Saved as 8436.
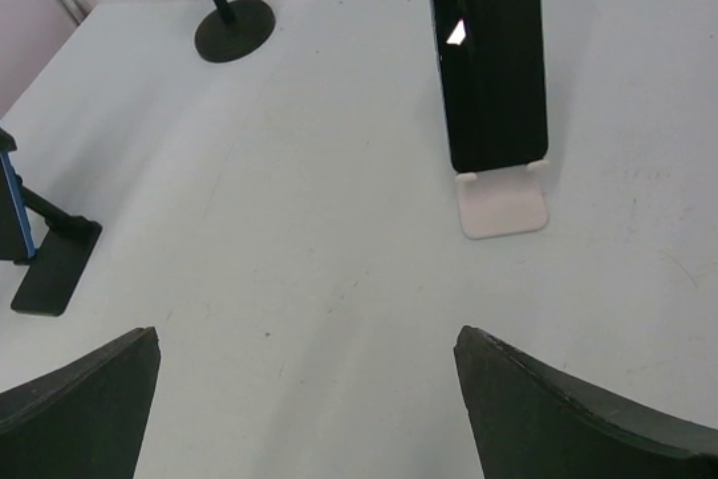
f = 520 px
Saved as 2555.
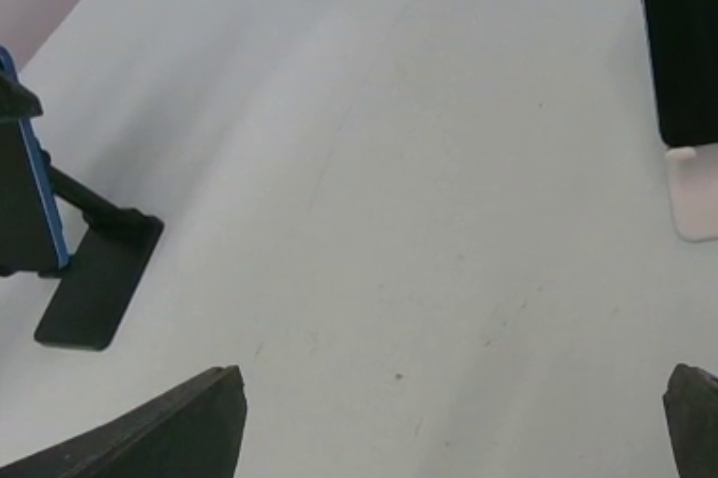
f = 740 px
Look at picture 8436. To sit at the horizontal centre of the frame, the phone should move right.
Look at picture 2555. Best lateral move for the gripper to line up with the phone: left.
